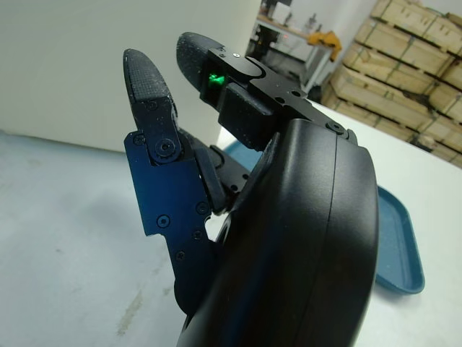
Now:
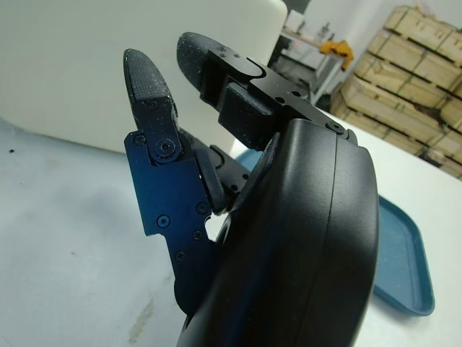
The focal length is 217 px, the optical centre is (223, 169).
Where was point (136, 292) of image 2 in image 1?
[126, 285]
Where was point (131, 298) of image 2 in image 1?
[121, 290]
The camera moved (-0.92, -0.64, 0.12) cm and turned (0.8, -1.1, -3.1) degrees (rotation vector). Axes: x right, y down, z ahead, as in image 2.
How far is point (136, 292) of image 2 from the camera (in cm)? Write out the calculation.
Match in image 1: (126, 285)
Lens distortion: small
Without the rotation = (126, 285) rotated by (-0.8, 1.1, 3.1) degrees = (124, 283)
Disparity in x = 124 − 136 = -12 px
Pixels from centre = 124 − 223 = -99 px
Depth = (focal length × move right − pixels from centre × move ahead) / disparity = (217 × (-0.92) − (-99) × 0.12) / (-12) = (-199.64 − (-11.88)) / (-12) = -187.76 / (-12) = 15.6 cm
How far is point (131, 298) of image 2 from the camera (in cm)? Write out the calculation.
Match in image 1: (121, 290)
Lens distortion: small
Without the rotation = (121, 290) rotated by (-0.8, 1.1, 3.1) degrees = (119, 287)
Disparity in x = 119 − 131 = -12 px
Pixels from centre = 119 − 223 = -104 px
Depth = (focal length × move right − pixels from centre × move ahead) / disparity = (217 × (-0.92) − (-104) × 0.12) / (-12) = (-199.64 − (-12.48)) / (-12) = -187.16 / (-12) = 15.6 cm
